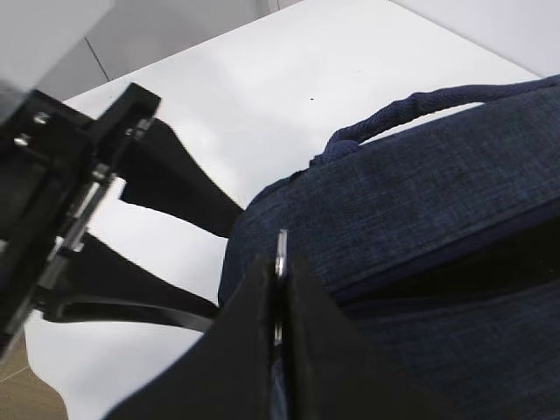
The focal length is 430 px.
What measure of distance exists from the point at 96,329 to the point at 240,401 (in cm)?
38.2

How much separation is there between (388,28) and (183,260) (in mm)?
455

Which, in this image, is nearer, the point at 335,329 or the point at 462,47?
the point at 335,329

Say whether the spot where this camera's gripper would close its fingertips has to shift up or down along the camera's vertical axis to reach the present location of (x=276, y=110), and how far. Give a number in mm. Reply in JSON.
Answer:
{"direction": "up", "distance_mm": 134}

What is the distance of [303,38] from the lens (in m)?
0.667

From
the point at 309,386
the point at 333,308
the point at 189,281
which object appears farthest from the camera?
the point at 189,281

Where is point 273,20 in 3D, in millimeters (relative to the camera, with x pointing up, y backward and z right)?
(292, -727, -14)

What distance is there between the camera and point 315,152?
491mm

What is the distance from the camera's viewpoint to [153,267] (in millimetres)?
432

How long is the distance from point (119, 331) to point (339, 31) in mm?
518

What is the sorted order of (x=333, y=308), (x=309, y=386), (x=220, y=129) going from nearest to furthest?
(x=309, y=386) → (x=333, y=308) → (x=220, y=129)

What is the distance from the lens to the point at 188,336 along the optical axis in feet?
1.212

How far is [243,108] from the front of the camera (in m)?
0.575

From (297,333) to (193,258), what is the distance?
1.190 ft

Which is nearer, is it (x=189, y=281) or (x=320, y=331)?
(x=320, y=331)

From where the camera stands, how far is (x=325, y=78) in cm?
58.4

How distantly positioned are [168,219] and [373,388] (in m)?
0.432

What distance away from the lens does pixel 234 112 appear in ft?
1.875

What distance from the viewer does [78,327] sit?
0.395 m

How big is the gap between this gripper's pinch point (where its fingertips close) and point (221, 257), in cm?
31.0

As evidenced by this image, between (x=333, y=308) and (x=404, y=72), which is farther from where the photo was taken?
(x=404, y=72)

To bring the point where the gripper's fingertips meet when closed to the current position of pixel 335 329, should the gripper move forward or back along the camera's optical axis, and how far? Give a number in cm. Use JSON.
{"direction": "back", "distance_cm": 3.9}

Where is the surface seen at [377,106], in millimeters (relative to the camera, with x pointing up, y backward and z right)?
(107, -526, 117)

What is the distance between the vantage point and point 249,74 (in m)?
0.626

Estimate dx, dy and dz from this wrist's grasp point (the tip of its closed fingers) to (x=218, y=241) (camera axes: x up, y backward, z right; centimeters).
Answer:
(-2.3, -31.8, -6.4)

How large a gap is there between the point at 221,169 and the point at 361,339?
1.427 ft

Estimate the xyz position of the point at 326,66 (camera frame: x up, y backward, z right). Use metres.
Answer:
(0.178, -0.604, 0.063)
